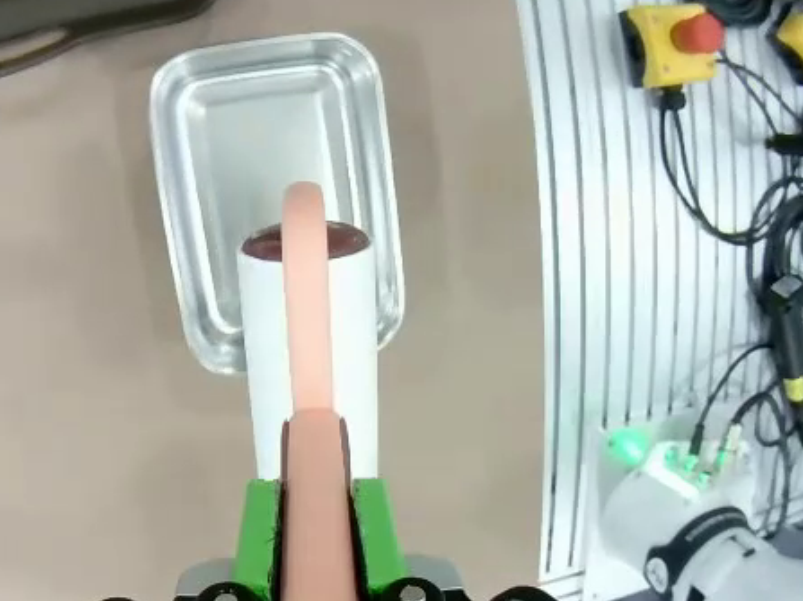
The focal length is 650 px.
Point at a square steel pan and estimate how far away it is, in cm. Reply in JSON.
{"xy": [261, 115], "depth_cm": 35.4}
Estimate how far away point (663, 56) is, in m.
0.494
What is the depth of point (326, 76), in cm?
35.4
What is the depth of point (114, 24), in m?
0.344
